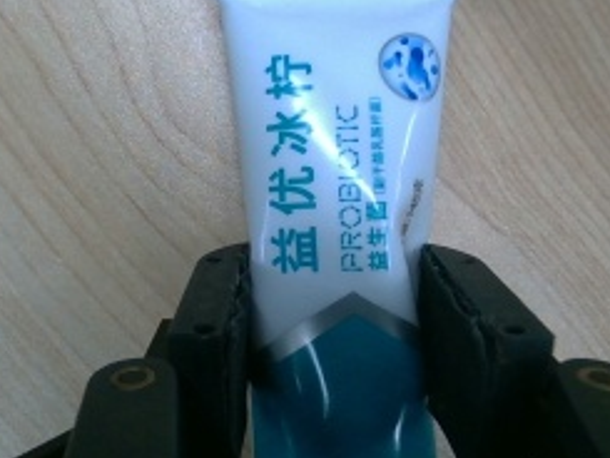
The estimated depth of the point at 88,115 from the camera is 109 millimeters.
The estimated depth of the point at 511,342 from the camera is 67 millimeters.
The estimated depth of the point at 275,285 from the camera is 83 millimeters.
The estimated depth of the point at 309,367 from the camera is 81 millimeters.
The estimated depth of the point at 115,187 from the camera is 109 millimeters.
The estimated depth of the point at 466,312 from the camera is 75 millimeters.
